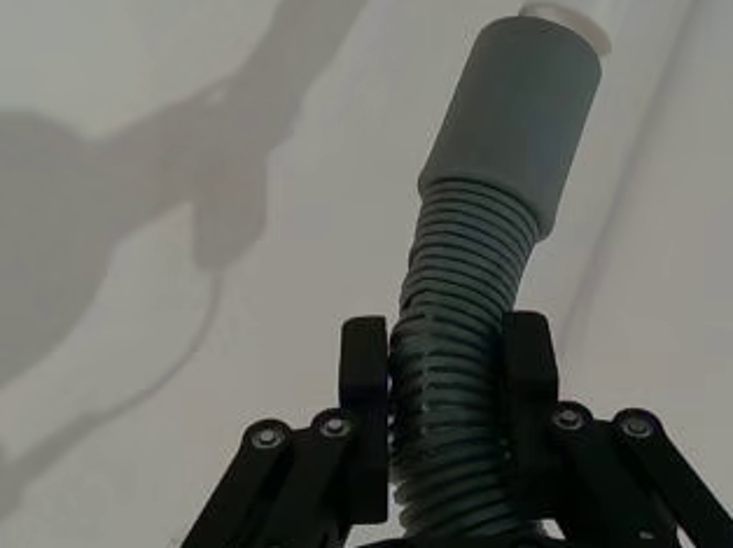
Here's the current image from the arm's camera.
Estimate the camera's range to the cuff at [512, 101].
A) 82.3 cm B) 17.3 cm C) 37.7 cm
B)
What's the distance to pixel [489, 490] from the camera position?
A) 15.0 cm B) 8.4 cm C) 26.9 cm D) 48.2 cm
A)
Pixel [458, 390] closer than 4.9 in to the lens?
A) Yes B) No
B)
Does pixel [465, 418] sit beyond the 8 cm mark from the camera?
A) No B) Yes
B)
